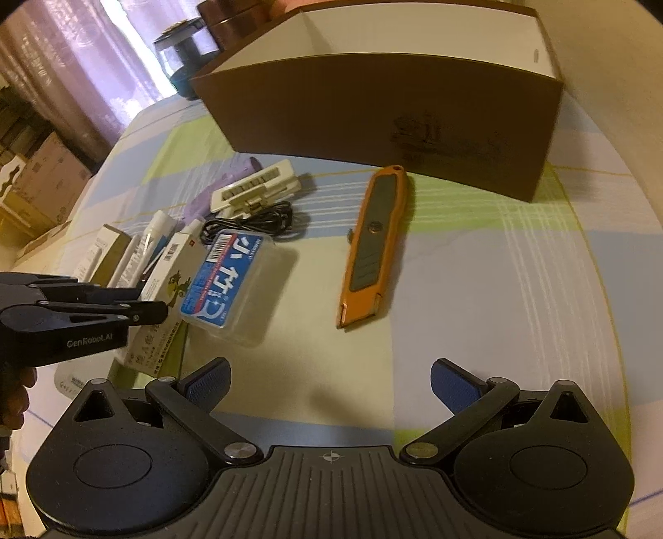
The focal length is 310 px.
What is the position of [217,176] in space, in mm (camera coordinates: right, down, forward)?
(-136, -135, 342)

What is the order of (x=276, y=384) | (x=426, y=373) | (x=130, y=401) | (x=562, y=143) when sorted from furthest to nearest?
(x=562, y=143), (x=276, y=384), (x=426, y=373), (x=130, y=401)

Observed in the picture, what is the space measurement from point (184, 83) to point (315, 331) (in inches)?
21.71

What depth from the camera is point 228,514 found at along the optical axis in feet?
0.13

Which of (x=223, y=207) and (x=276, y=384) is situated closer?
(x=276, y=384)

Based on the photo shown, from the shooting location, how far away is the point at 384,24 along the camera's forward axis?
31.0 cm

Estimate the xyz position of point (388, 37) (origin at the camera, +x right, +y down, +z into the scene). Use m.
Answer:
(0.083, -0.355, 0.329)

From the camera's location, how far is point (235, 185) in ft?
0.90

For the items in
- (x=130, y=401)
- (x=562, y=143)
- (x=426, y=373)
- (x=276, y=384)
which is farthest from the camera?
(x=562, y=143)

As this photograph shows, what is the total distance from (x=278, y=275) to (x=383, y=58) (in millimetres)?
183

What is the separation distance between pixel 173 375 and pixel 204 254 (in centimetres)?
10.9

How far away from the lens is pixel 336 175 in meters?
0.28

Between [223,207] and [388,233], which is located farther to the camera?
[223,207]

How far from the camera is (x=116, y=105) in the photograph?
1.25 metres

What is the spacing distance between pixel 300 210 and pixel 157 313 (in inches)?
6.00

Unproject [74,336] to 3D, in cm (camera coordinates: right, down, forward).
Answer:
(-13.1, 2.5, 11.8)

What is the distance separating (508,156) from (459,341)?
5.54 inches

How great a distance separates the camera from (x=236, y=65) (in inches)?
11.49

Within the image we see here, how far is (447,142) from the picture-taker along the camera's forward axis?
20.8 centimetres

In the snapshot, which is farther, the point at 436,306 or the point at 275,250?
the point at 275,250

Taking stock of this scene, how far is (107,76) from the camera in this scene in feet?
3.47

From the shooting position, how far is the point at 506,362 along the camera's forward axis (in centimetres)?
17.2

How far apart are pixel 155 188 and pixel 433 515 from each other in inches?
18.21
